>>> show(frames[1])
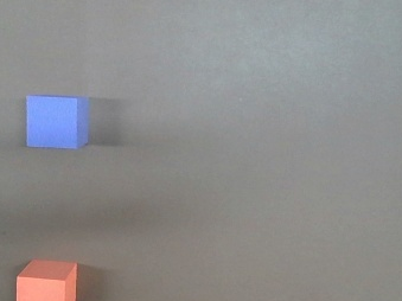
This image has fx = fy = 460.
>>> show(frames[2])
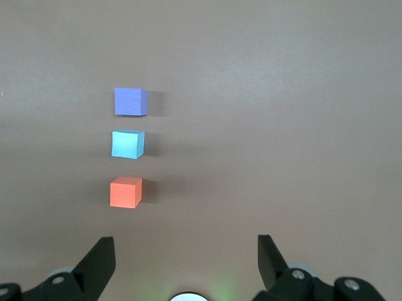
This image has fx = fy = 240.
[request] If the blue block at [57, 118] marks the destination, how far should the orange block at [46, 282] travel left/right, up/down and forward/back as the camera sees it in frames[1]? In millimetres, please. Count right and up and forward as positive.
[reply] (+24, +200, -39)
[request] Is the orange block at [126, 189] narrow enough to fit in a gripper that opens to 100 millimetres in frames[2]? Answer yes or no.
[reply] Yes.
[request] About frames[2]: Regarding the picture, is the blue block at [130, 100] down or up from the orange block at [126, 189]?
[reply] up
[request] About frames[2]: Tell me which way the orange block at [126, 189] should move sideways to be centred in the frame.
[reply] right
